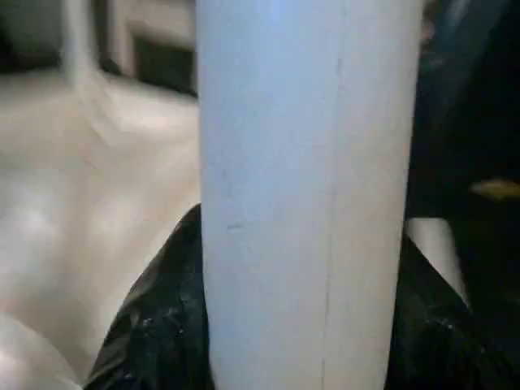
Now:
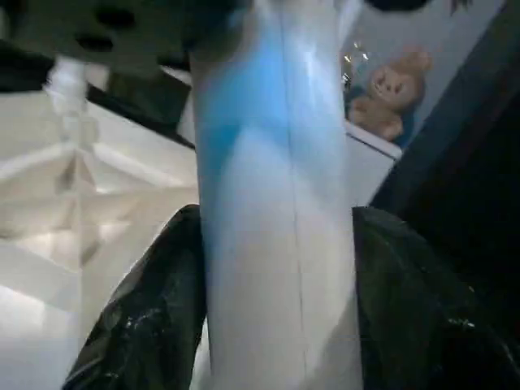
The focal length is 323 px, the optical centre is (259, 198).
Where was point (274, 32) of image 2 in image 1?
out of view
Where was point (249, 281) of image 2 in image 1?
out of view
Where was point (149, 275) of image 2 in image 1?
on the gripper
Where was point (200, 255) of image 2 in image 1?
on the gripper
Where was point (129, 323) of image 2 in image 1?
on the gripper
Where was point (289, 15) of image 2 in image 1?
out of view
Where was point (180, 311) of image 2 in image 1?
on the gripper
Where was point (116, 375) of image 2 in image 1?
on the gripper
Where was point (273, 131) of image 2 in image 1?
out of view
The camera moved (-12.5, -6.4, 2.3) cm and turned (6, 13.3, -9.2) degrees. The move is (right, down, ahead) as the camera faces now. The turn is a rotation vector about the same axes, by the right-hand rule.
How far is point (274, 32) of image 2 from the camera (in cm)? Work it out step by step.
In image 1: out of view, so can't triangulate
Depth by eye: about 7.5 cm
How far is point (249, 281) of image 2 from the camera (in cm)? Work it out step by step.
In image 1: out of view, so can't triangulate
Depth by eye: about 7.7 cm
